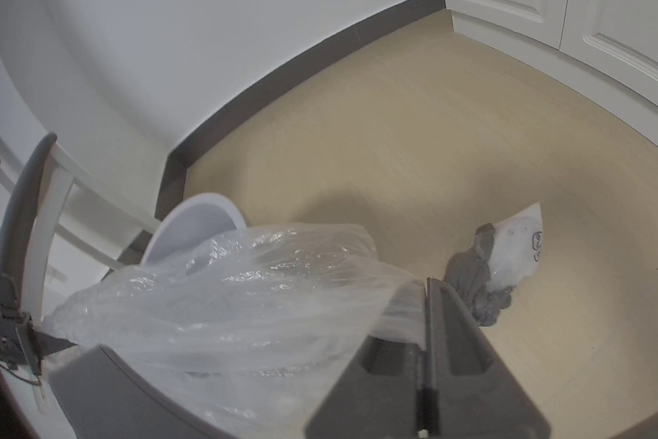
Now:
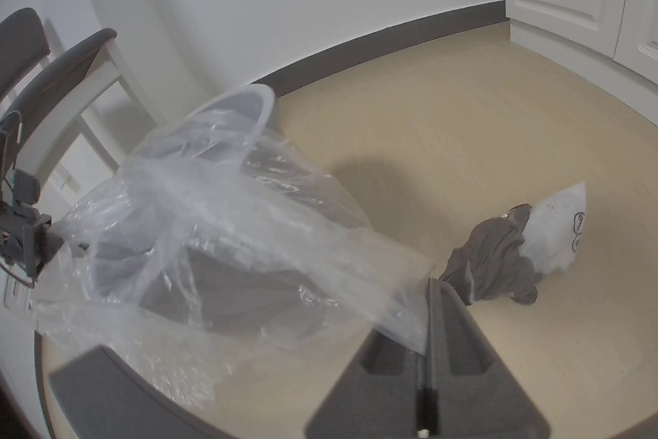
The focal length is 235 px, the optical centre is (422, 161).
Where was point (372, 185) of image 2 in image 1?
[348, 221]
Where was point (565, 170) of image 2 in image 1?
[522, 176]
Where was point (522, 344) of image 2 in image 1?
[505, 340]
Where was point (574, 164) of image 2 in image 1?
[530, 167]
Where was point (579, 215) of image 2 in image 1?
[537, 234]
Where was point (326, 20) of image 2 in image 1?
[262, 43]
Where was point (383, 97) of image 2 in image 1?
[336, 120]
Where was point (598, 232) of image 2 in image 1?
[557, 232]
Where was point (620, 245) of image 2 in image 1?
[578, 240]
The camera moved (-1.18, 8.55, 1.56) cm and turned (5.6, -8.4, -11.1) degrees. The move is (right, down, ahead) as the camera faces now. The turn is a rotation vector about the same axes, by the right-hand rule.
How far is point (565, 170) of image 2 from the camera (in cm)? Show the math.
Same point in image 1: (522, 176)
Lens distortion: too large to triangulate
Depth by eye ~ 34.0 cm
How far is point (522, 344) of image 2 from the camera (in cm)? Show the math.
Same point in image 1: (505, 340)
Lens distortion: too large to triangulate
Depth by eye ~ 19.9 cm
